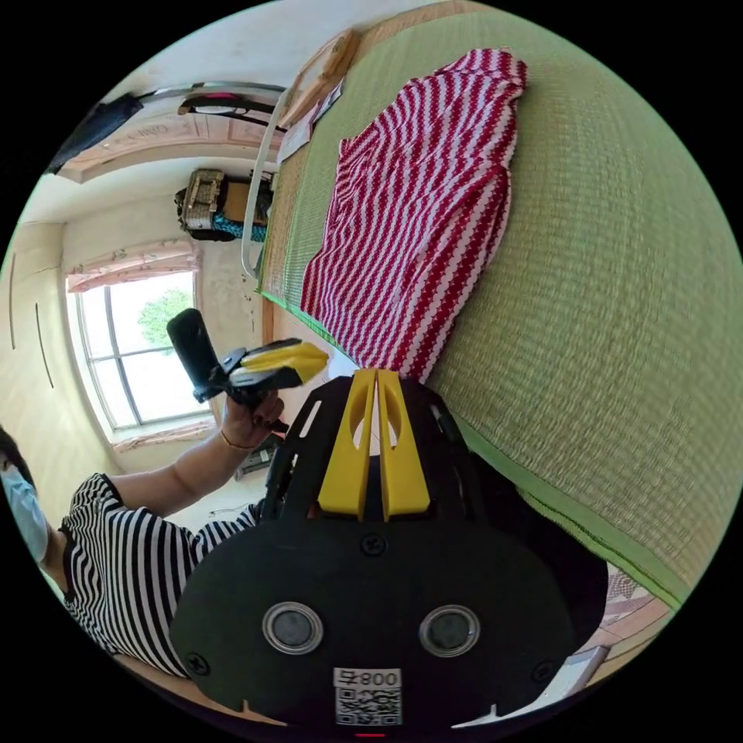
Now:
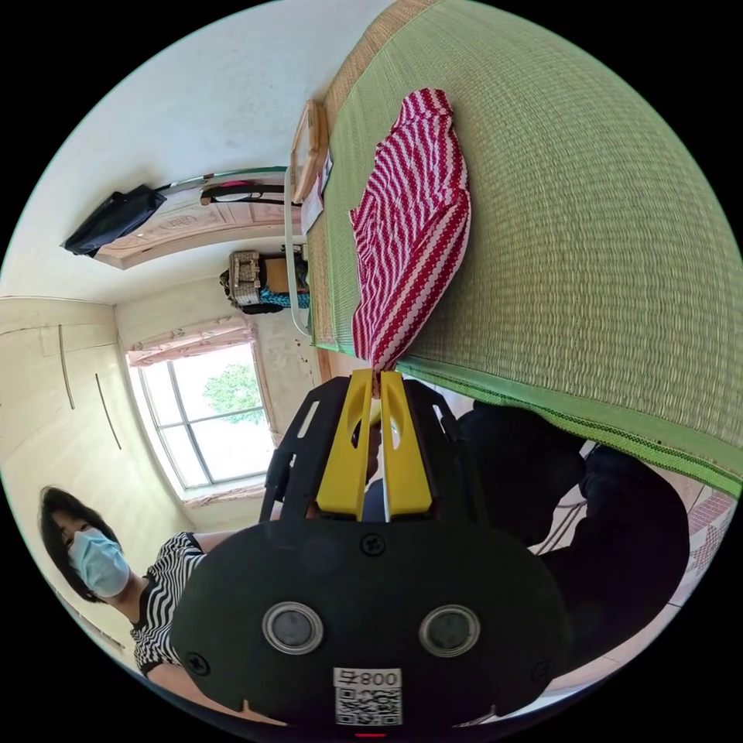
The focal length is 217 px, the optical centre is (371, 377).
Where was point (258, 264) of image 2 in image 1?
[219, 186]
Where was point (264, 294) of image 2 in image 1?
[218, 220]
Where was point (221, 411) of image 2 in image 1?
[155, 342]
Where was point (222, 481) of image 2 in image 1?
[150, 421]
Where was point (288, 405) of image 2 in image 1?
[224, 344]
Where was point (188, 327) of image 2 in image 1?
[131, 248]
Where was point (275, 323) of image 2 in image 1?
[222, 252]
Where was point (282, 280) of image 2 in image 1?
[240, 208]
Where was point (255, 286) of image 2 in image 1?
[210, 210]
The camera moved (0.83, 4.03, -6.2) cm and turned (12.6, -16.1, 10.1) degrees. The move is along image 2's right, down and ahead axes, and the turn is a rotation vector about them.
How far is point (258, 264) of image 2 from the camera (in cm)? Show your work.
Match in image 1: (219, 186)
Lens distortion: too large to triangulate
Estimated depth: about 181.0 cm
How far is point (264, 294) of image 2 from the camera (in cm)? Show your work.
Match in image 1: (218, 220)
Lens distortion: too large to triangulate
Estimated depth: about 193.5 cm
